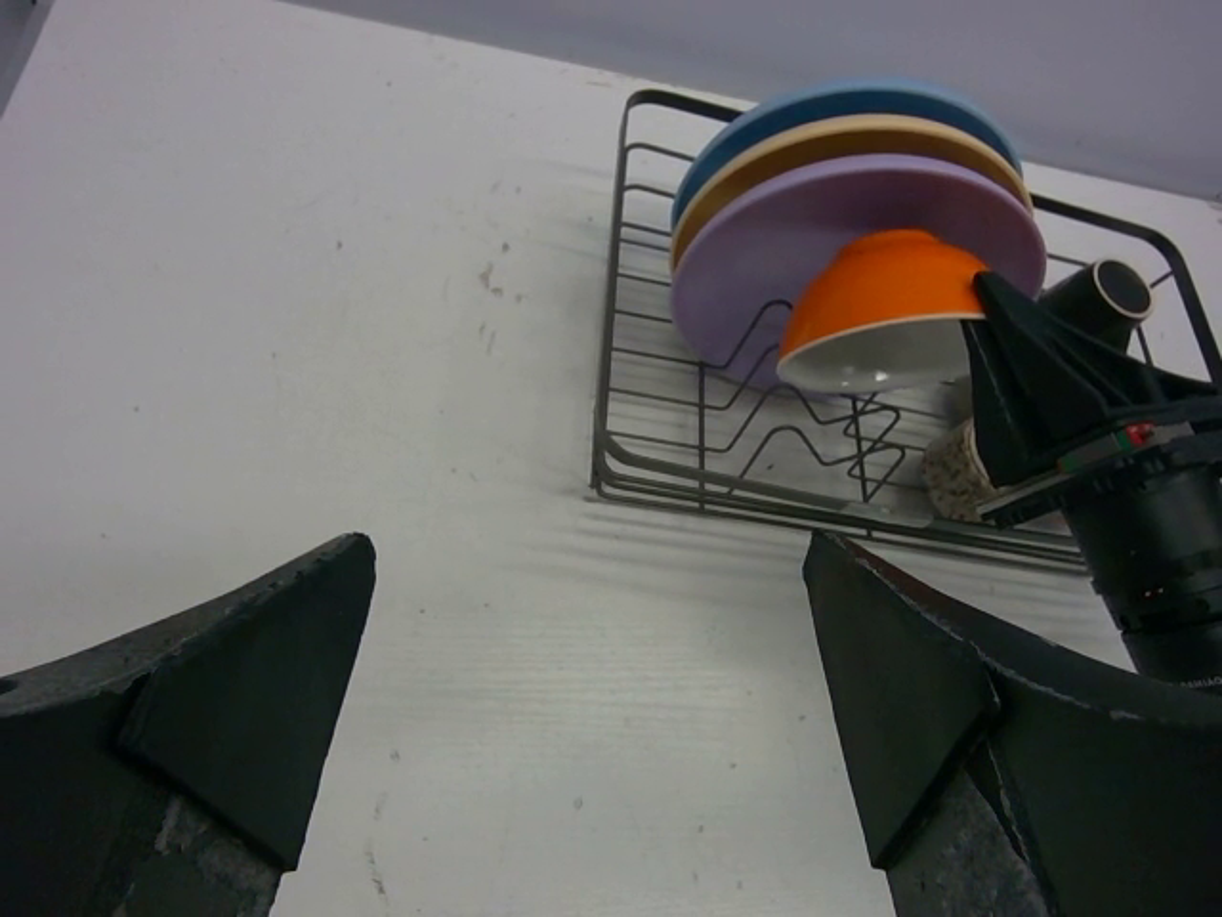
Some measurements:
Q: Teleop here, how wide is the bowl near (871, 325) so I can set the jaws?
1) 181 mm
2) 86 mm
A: 2)
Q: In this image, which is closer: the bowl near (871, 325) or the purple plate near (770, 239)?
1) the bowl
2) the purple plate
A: 1)
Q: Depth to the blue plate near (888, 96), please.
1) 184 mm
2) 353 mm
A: 2)
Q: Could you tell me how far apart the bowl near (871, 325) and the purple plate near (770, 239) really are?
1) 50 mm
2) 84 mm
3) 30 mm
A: 2)
